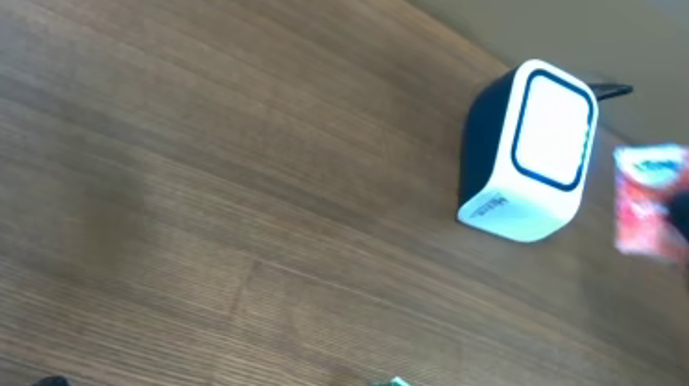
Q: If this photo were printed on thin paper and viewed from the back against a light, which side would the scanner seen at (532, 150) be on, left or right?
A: Left.
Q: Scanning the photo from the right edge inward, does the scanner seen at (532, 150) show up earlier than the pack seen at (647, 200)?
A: No.
